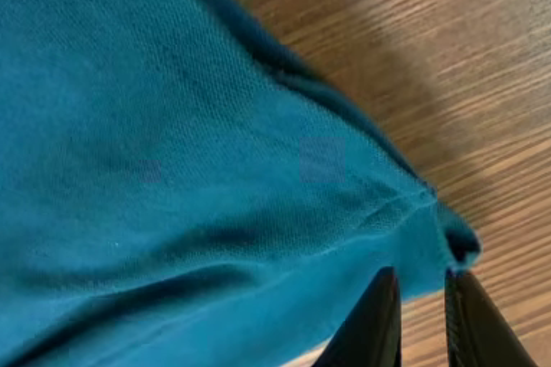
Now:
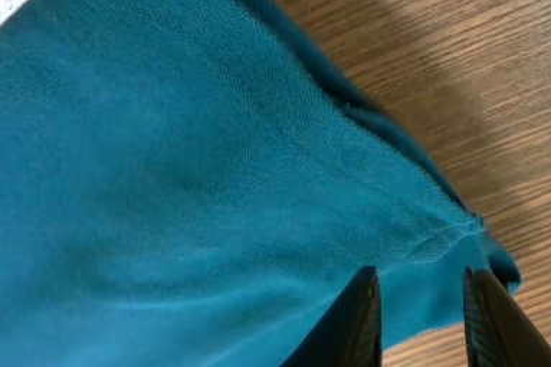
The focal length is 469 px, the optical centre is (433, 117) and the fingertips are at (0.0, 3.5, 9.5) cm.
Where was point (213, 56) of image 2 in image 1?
[127, 22]
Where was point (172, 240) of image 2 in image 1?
[104, 225]
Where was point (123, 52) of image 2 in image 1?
[23, 20]
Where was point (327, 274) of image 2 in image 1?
[274, 252]
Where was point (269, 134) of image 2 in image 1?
[196, 105]
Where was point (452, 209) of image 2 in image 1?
[402, 177]
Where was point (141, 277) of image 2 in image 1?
[74, 267]
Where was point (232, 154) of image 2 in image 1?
[159, 129]
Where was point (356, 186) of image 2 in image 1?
[297, 156]
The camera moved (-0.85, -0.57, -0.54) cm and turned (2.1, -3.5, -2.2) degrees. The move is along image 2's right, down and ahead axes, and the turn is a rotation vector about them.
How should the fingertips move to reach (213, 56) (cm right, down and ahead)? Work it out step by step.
In image 1: (127, 22)
Lens distortion: small
Corrected for the turn = (127, 22) rotated by (-2.1, 3.5, 2.2) degrees = (172, 32)
Disparity in x = 172 - 213 = -41 px
Pixels from centre = 172 - 433 = -261 px
Depth = (focal length · move right - pixels from centre · move ahead) / disparity = (469 · (-0.85) - (-261) · (-0.54)) / (-41) = (-398.65 - 140.94) / (-41) = -539.59 / (-41) = 13.2 cm
Right of the camera = (x - centre x) · depth / focal length = (213 - 433) · 13.2 / 469 = -6.2 cm
Down from the camera = (y - centre y) · depth / focal length = (56 - 117) · 13.2 / 469 = -1.7 cm
Offset = (right, down, depth) - fingertips = (-6.2, -1.7, 13.2) - (0.0, 3.5, 9.5) = (-6.2, -5.2, 3.7) cm
Between the fingers? no
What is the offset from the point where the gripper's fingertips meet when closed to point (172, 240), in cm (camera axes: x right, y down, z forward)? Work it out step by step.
In image 1: (104, 225)
Lens distortion: small
Corrected for the turn = (104, 225) rotated by (-2.1, 3.5, 2.2) degrees = (138, 227)
Disparity in x = 138 - 172 = -34 px
Pixels from centre = 138 - 433 = -295 px
Depth = (focal length · move right - pixels from centre · move ahead) / disparity = (469 · (-0.85) - (-295) · (-0.54)) / (-34) = (-398.65 - 159.3) / (-34) = -557.95 / (-34) = 16.4 cm
Right of the camera = (x - centre x) · depth / focal length = (172 - 433) · 16.4 / 469 = -9.1 cm
Down from the camera = (y - centre y) · depth / focal length = (240 - 117) · 16.4 / 469 = 4.3 cm
Offset = (right, down, depth) - fingertips = (-9.1, 4.3, 16.4) - (0.0, 3.5, 9.5) = (-9.1, 0.8, 6.9) cm
Between the fingers? no
